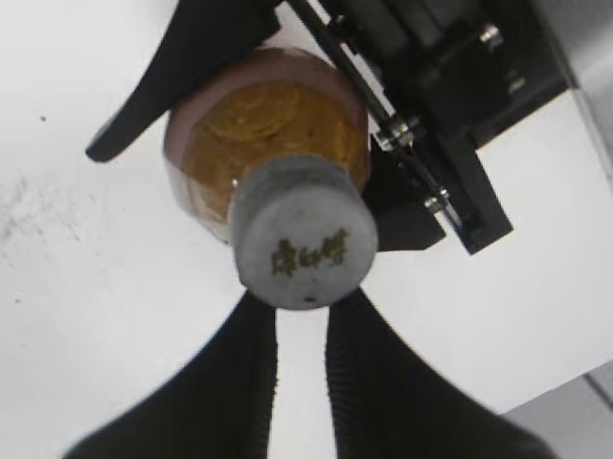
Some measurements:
Q1. Do you think point (x=323, y=403) or the grey-white cap at (x=303, y=244) is closer to the camera?
1: point (x=323, y=403) 2: the grey-white cap at (x=303, y=244)
A1. 2

Q2. Estimate how far from the lens point (x=200, y=113) is.
1: 7.6 in 2: 3.5 in 3: 11.3 in 4: 5.2 in
A2. 4

Q3. How far away does point (x=96, y=363) sit from the point where this was shot?
1: 14.2 in 2: 8.5 in
A3. 1

Q4. Depth of point (x=483, y=118) from the viewer?
1: 1.8 in 2: 4.7 in 3: 2.9 in
A4. 2

